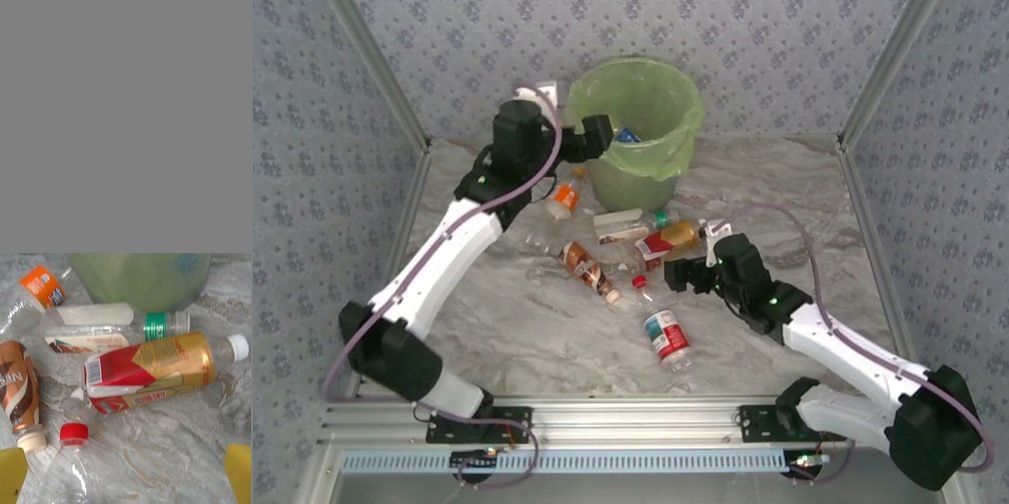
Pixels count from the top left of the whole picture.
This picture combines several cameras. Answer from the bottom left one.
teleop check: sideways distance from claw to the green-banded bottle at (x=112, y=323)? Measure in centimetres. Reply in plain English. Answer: I need to move sideways to line up with the green-banded bottle at (x=112, y=323), and the move is 1.4 centimetres to the left.
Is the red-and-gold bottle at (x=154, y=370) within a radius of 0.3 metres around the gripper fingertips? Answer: Yes.
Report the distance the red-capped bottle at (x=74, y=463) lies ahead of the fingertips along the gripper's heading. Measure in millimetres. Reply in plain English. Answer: Moving straight along its axis, the tool tip reaches the level of the red-capped bottle at (x=74, y=463) after 110 millimetres.
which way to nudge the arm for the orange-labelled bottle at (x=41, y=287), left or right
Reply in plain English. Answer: Relative to my fingers, the orange-labelled bottle at (x=41, y=287) is on my left.
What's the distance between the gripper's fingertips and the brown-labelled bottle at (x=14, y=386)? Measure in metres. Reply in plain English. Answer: From the end effector fingertips to the brown-labelled bottle at (x=14, y=386) it is 0.223 metres.
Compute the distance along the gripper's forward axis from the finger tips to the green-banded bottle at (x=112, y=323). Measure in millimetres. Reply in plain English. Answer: The along-axis distance from the fingertips to the green-banded bottle at (x=112, y=323) works out to 209 millimetres.
